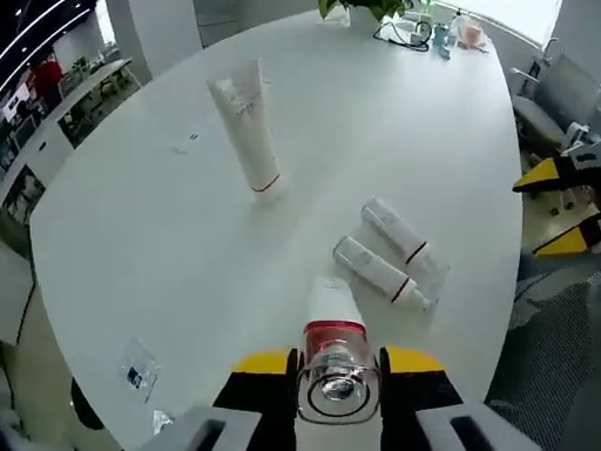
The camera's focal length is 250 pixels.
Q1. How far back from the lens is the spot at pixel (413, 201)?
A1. Around 30.7 cm.

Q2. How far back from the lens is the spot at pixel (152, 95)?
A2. Around 61.0 cm.

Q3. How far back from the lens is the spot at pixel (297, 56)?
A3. Around 60.7 cm.

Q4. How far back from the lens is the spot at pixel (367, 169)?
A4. Around 34.2 cm.

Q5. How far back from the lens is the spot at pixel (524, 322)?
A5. Around 20.8 cm.

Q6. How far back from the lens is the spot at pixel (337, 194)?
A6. Around 32.3 cm.

